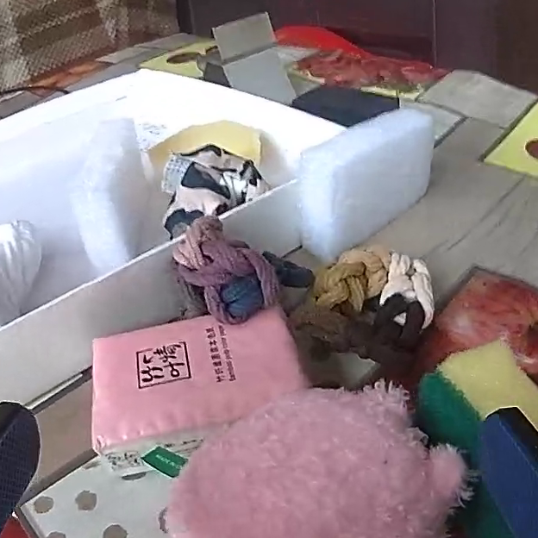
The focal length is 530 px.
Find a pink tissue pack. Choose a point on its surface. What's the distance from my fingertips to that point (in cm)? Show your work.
Where the fingertips would meet: at (257, 406), depth ≈ 13.1 cm
Pink tissue pack: at (166, 386), depth ≈ 16.3 cm
Forward = object depth − fingertip depth = 16.3 − 13.1 = 3.2 cm
Right of the fingertips ≈ -2.9 cm
Down from the fingertips ≈ 0.3 cm
Distance = √(forward² + right² + down²) = √(3.2² + (-2.9)² + 0.3²) = 4.3 cm
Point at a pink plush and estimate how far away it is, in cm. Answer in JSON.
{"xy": [319, 499], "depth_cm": 11.2}
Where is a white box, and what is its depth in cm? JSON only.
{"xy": [13, 168], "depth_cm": 37.0}
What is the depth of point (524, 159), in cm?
30.9
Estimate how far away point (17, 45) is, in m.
0.623
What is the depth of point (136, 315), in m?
0.210
